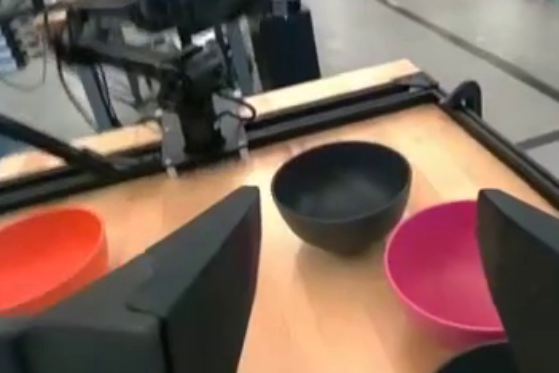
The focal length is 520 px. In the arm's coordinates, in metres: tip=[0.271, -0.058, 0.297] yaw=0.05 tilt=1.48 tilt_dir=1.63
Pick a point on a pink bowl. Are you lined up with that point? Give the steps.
Pink bowl: at (430, 257)
Going straight down, the gripper lands: below the image
Gap right in the image ≈ 0.052 m
Gap up in the image ≈ 0.289 m
Image right, in the arm's axes = (cos(yaw), sin(yaw)) = (cos(0.05), sin(0.05)) = (0.999, 0.050)
Image up, in the arm's axes = (-sin(yaw), cos(yaw)) = (-0.050, 0.999)
Move = gap right × image right + gap up × image up = 0.052 × (0.999, 0.050) + 0.289 × (-0.050, 0.999) = (0.037, 0.291) m
Goal = tip + move = (0.271, -0.058) + (0.037, 0.291) = (0.308, 0.233) m
Distance to move = √(0.037² + 0.291²) = 0.293 m
Lined up (within 0.02 m)? 0.293 ≥ 0.02, so no
